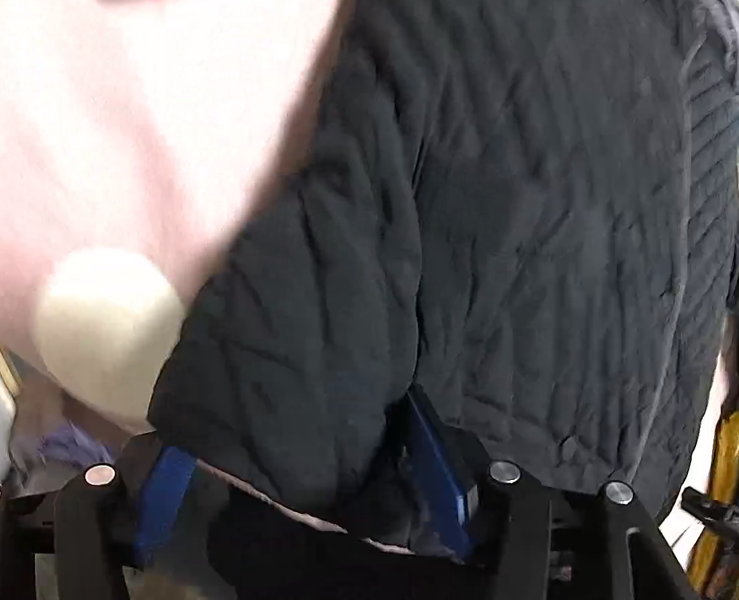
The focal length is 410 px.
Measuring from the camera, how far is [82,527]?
4.9 cm

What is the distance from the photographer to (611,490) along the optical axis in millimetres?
69

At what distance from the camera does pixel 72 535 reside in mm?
46

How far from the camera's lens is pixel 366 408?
0.101 meters

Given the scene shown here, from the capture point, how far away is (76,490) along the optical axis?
0.058 meters

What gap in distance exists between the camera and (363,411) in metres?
0.100

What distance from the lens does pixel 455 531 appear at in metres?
0.072

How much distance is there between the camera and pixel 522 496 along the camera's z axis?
7.1cm

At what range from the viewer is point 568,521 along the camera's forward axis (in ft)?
0.220
